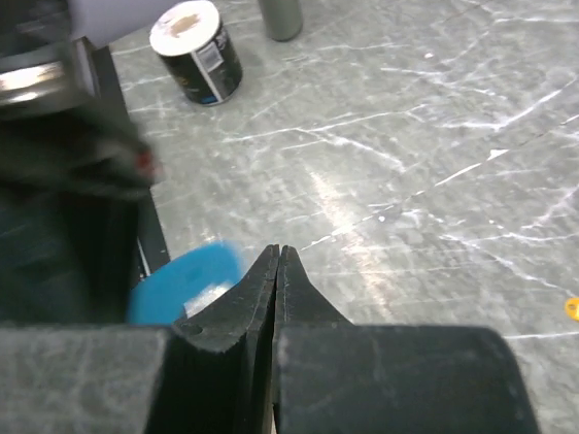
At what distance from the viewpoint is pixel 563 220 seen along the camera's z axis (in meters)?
0.439

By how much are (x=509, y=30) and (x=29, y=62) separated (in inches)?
24.63

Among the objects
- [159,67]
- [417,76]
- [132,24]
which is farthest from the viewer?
[132,24]

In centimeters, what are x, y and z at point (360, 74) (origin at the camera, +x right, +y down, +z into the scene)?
(10.1, -20.3, 57.0)

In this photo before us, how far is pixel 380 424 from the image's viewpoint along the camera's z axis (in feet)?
0.098

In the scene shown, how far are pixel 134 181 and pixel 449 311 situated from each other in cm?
37.4

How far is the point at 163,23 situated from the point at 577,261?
1.902 feet

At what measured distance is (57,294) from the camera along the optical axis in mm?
120

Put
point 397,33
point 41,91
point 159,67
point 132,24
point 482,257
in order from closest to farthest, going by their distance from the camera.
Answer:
point 41,91 → point 482,257 → point 397,33 → point 159,67 → point 132,24

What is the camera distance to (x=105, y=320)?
145 millimetres

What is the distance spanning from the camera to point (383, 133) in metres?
0.525

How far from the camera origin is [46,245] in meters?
0.104

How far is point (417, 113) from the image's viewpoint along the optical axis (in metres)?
0.527

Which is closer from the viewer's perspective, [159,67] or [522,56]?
[522,56]

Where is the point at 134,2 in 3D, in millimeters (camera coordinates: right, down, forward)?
(-273, -377, 698)

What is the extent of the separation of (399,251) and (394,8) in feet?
1.278

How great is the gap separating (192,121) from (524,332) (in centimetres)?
49.7

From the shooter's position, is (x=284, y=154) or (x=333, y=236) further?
(x=284, y=154)

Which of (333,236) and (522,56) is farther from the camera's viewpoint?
(522,56)

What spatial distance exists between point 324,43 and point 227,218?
308 mm

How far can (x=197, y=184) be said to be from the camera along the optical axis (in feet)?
1.805

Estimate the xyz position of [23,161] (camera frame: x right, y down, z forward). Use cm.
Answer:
(-6.3, -1.3, 9.6)

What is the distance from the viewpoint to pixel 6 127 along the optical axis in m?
0.096
